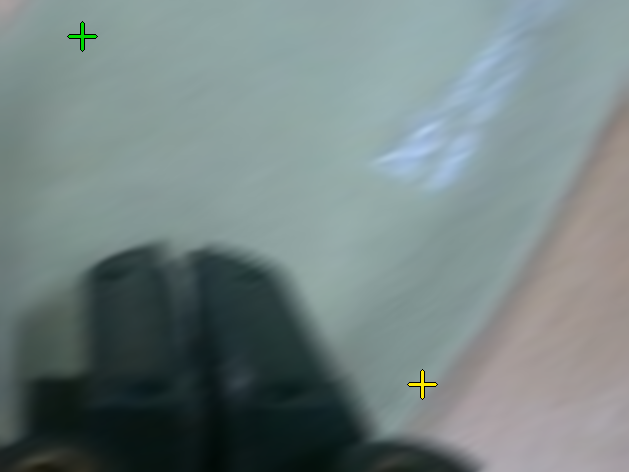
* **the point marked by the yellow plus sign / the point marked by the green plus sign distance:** 6 cm
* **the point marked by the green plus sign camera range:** 12 cm
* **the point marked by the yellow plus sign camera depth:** 11 cm
